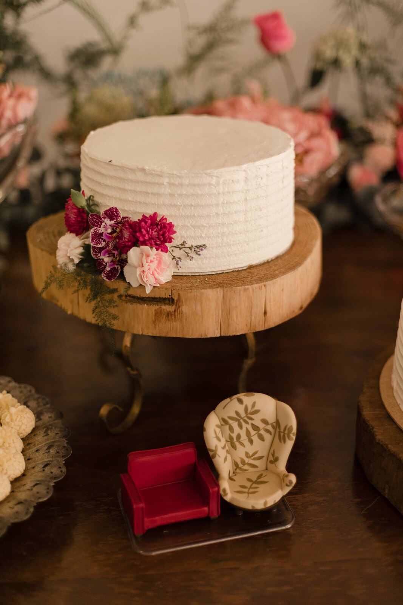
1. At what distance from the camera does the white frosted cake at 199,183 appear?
85.6cm.
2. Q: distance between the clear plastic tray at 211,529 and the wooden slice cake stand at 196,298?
20.7cm.
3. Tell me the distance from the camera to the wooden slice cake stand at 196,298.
86.6cm.
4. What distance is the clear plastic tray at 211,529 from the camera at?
83.2cm.
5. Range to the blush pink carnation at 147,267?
84.7cm.
